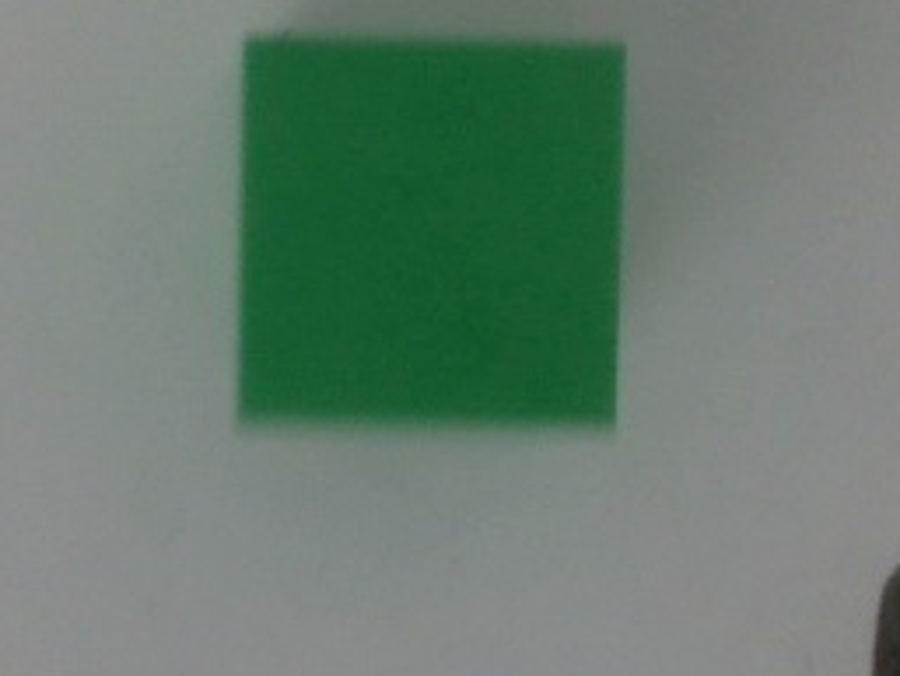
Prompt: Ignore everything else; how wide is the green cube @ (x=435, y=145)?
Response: 1.8 inches

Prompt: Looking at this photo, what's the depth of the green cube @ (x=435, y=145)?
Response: 7.6 inches

